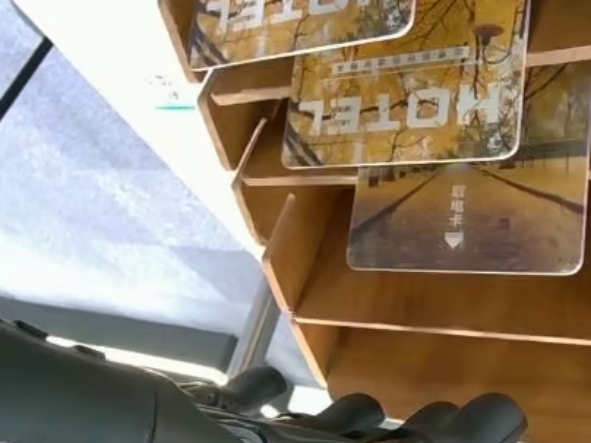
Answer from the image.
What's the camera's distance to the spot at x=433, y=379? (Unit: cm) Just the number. 20.0
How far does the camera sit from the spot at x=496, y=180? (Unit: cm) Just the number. 13.8
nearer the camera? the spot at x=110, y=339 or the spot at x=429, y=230 spot at x=429, y=230
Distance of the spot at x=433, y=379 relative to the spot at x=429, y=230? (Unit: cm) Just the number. 7.5
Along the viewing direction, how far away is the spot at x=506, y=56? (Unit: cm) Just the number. 12.6
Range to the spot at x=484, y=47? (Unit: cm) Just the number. 12.9
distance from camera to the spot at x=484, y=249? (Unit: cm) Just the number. 13.6
